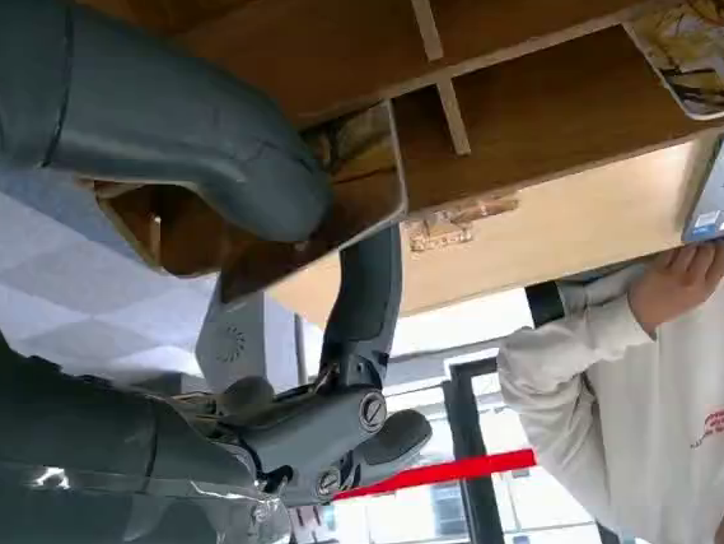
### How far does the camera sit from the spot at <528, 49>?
Close to 0.125 m.

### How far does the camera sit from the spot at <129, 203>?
Close to 0.165 m.

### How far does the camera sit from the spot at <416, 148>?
Close to 0.157 m.

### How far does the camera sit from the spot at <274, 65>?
Close to 0.149 m.

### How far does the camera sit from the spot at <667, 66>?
Close to 0.109 m.

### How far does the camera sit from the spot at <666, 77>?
Close to 0.107 m.

